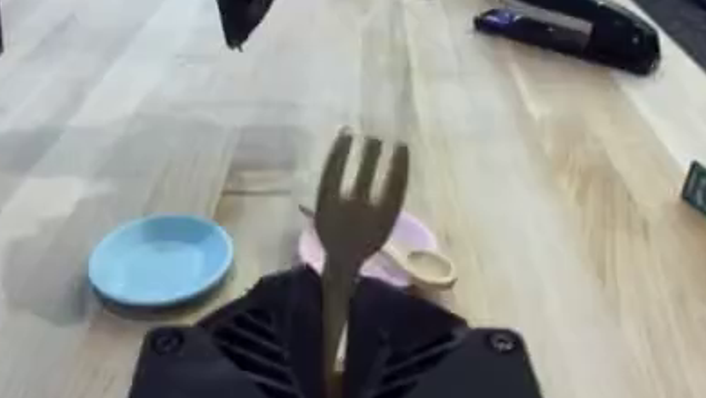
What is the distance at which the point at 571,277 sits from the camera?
1.235ft

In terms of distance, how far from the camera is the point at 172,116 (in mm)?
531

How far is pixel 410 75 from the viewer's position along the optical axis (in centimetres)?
60.7

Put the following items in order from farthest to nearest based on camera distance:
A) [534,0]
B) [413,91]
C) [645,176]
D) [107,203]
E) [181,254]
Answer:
[534,0]
[413,91]
[645,176]
[107,203]
[181,254]

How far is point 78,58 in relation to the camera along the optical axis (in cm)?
62.3

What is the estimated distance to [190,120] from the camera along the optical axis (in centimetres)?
52.5

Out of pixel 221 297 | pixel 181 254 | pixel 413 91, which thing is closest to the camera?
pixel 221 297

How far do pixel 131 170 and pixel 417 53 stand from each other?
31.5cm

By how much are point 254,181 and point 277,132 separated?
73mm

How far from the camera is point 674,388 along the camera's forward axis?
311mm

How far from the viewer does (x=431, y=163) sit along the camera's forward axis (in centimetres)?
47.7

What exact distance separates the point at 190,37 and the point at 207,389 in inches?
23.83

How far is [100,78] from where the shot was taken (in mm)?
588

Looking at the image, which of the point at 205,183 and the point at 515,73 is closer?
the point at 205,183

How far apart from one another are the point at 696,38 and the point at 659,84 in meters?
3.054

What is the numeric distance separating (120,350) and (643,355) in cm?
25.8

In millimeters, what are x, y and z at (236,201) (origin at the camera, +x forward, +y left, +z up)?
(431, 76, -2)

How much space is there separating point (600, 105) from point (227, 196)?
12.79 inches

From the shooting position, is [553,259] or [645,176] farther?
[645,176]

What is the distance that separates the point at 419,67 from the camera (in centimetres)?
62.3

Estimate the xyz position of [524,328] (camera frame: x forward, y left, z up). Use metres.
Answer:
(0.340, -0.088, -0.067)

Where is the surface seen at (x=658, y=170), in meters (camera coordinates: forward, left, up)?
(0.478, -0.215, 0.019)

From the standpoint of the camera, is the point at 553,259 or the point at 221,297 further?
the point at 553,259
